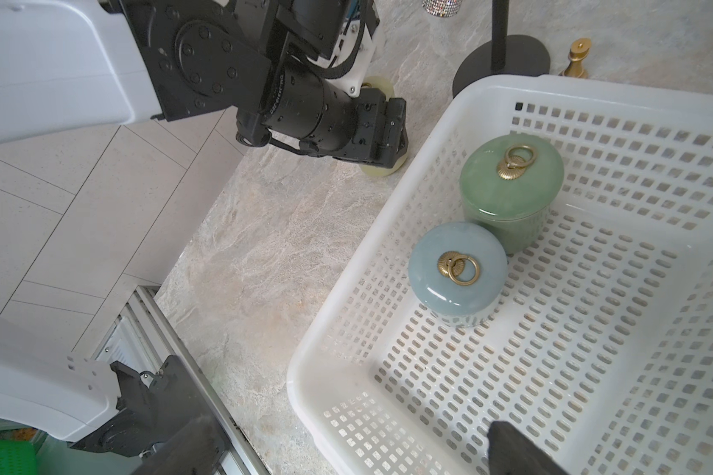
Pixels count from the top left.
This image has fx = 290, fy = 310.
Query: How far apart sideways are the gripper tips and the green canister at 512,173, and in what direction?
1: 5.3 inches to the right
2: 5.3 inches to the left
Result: 1
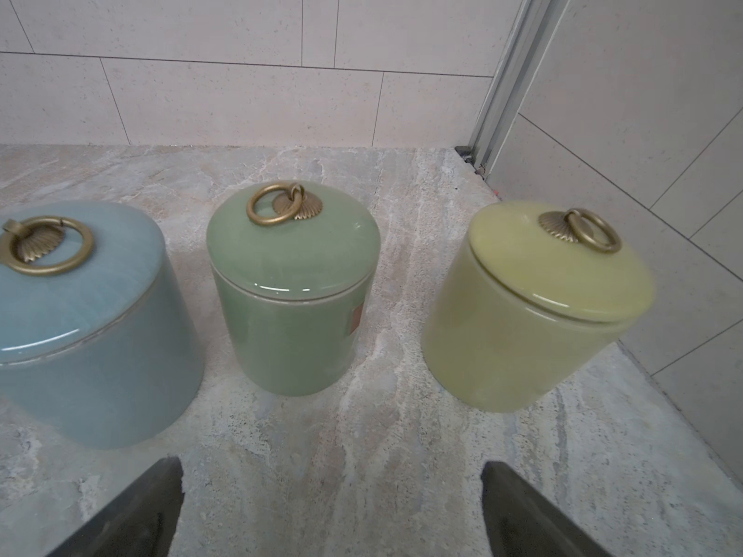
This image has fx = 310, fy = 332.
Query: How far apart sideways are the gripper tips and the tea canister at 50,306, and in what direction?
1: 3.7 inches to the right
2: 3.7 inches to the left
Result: 2
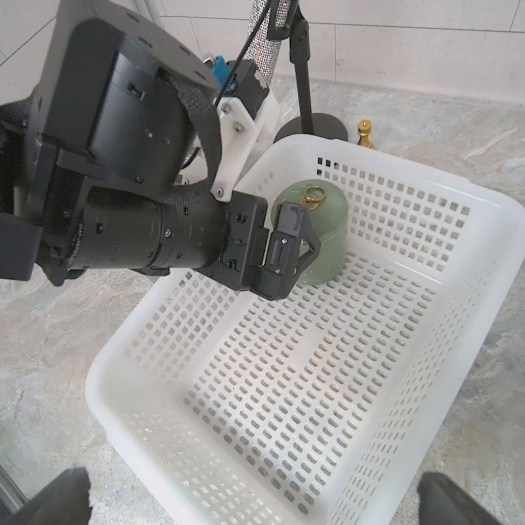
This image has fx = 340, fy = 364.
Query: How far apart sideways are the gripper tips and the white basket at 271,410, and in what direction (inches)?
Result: 0.7 inches to the right
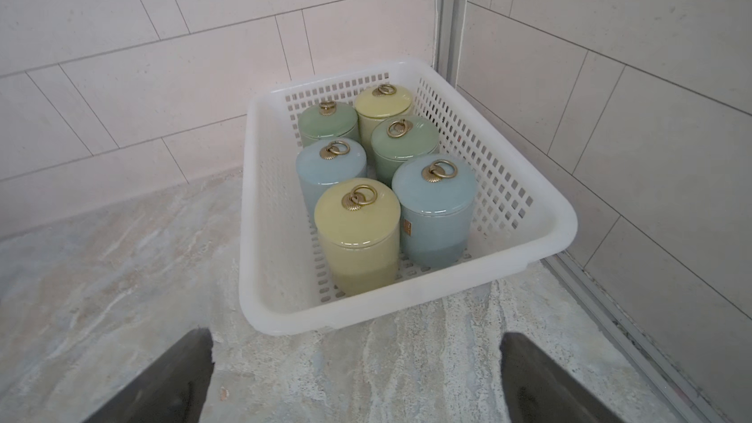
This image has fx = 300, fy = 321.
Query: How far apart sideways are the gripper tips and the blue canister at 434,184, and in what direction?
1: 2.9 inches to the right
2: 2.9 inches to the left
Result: 1
